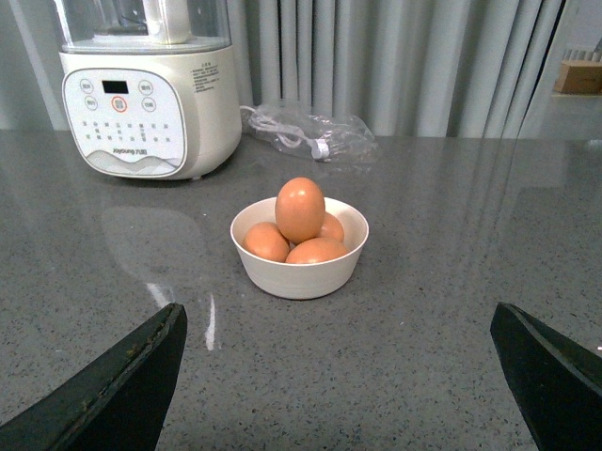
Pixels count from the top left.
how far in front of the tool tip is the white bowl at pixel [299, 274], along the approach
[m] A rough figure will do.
Around 0.16 m to go.
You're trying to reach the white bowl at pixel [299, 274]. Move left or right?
From what I can see, left.
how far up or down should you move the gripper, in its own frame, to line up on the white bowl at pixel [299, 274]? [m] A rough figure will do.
Move 0.11 m down.
